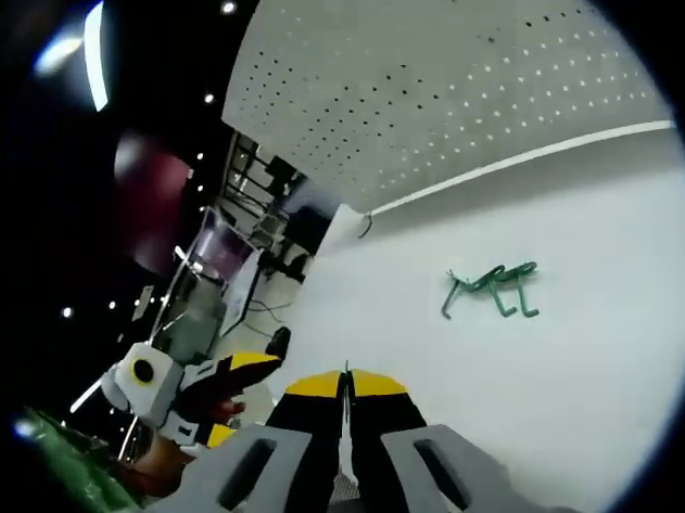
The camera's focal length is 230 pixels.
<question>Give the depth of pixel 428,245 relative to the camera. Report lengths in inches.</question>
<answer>11.4 in.</answer>
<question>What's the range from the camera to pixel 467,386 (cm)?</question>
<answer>15.1 cm.</answer>
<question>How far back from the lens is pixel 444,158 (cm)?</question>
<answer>27.4 cm.</answer>
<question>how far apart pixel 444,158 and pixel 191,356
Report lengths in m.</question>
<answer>7.074 m.</answer>
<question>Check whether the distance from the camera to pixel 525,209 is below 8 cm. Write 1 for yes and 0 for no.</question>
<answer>0</answer>
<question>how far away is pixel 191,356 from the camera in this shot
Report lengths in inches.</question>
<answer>196.2 in.</answer>
